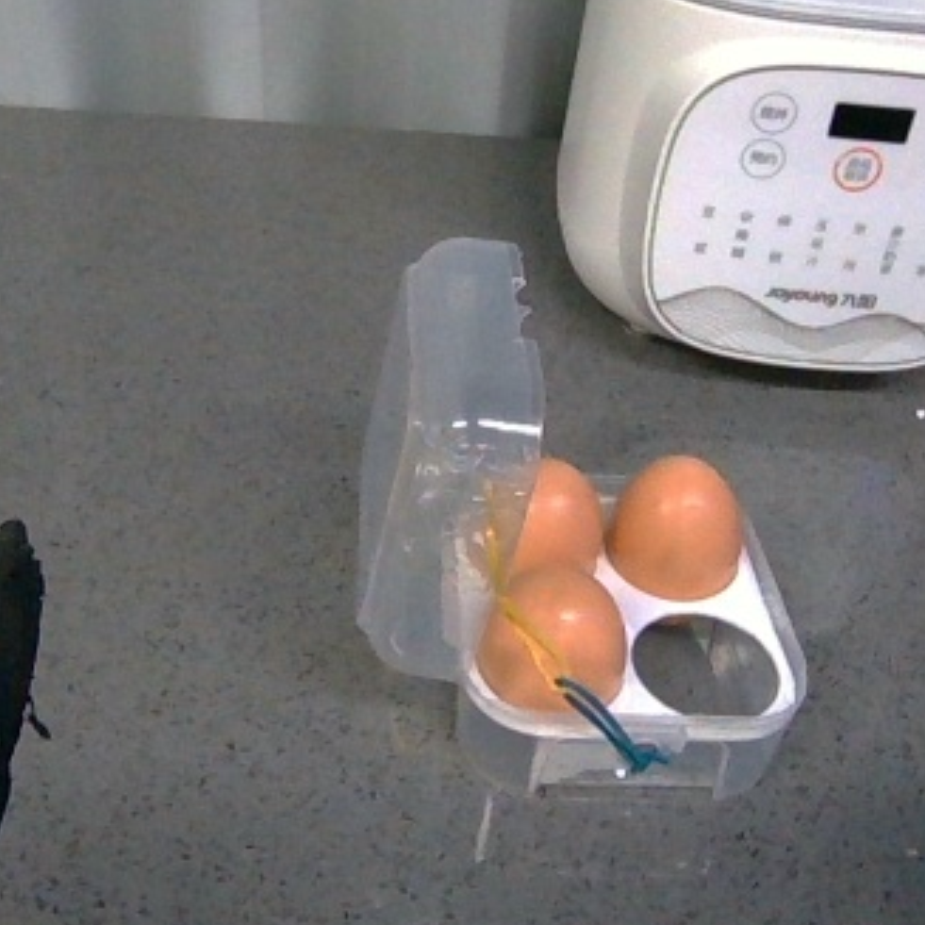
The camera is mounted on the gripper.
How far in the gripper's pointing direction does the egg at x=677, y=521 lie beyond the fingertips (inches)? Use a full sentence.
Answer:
Measured along the approach axis, the fingertips are short of the egg at x=677, y=521 by 7.5 in.
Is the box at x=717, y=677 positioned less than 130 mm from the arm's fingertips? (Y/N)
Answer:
N
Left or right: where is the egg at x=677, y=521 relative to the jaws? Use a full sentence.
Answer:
For alignment with the egg at x=677, y=521, the direction of travel is right.
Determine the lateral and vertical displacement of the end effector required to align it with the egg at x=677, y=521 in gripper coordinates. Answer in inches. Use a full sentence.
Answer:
The alignment correction needed for the egg at x=677, y=521 in gripper coordinates is 3.0 in to the right and 6.1 in down.
